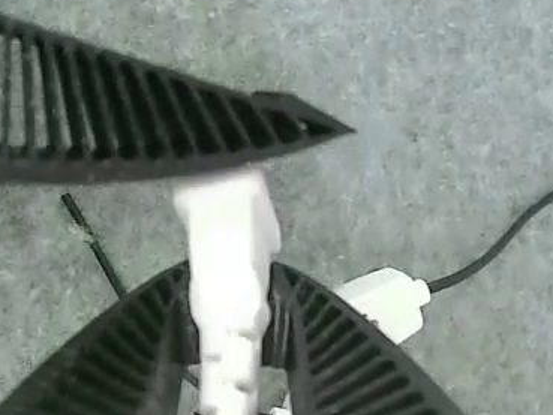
[request] Depth reading at the surface at (252, 54)? Tell me briefly.
[reply] Estimated at 28.9 centimeters.
[request] What is the range offset of the surface at (504, 197) behind the white two-prong plug near (225, 222)? Tell me briefly.
[reply] My estimate is 23.4 centimeters.
[request] The surface at (279, 153) closer than the surface at (483, 65)?
[reply] yes
[request] is the surface at (537, 252) closer than 20 centimeters to the camera
[reply] no
